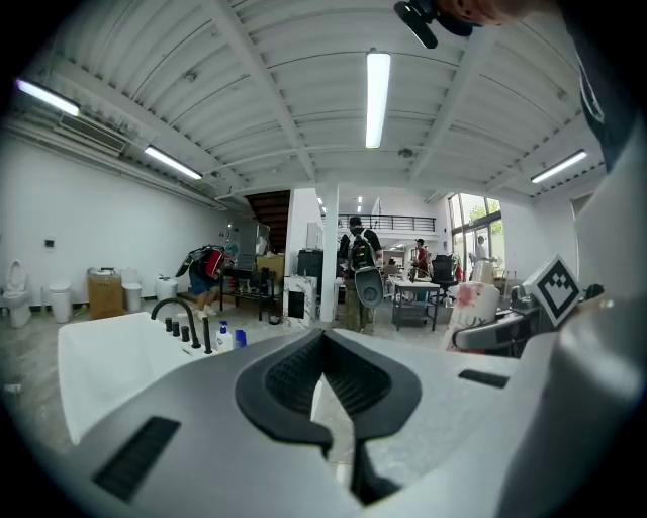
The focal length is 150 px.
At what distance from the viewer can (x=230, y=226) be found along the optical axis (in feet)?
15.556

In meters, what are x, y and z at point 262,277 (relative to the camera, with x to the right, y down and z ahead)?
(-1.050, 0.379, 2.563)

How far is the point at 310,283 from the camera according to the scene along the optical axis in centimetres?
234.0

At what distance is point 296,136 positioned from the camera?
1786mm

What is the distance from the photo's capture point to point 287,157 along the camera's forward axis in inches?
95.30

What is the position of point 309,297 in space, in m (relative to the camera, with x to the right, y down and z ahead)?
(-0.189, 0.652, 2.319)

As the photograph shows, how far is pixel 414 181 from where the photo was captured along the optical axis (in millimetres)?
2536

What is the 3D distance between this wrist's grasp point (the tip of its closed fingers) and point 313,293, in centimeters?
245.3

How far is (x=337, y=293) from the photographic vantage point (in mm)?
2798

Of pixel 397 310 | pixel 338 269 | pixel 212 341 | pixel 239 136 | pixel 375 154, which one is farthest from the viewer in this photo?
pixel 338 269

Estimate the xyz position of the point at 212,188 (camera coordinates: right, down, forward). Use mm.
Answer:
(-2871, -1781, 3312)

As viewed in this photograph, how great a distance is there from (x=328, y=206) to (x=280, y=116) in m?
1.722

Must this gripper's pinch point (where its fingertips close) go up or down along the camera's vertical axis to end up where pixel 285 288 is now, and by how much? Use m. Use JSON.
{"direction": "down", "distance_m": 0.475}

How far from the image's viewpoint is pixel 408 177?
2566 mm

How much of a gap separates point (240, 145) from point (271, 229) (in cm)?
282.9

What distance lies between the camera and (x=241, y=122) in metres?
1.537

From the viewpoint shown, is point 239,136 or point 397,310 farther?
point 397,310

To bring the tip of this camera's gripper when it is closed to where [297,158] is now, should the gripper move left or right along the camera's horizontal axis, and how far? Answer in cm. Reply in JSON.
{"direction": "left", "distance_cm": 44.5}

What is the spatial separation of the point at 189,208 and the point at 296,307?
3.806m

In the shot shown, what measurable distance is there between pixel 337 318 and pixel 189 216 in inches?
174.21

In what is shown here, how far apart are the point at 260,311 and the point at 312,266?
1341 millimetres

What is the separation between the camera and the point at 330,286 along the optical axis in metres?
2.720

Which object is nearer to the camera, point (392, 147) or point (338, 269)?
point (392, 147)

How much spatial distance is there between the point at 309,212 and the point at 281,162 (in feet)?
6.266

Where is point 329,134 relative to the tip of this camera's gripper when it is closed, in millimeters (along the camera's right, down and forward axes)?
(95, -1826, 1747)

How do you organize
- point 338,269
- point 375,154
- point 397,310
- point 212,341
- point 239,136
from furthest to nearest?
point 338,269, point 397,310, point 375,154, point 239,136, point 212,341

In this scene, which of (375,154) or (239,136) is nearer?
(239,136)
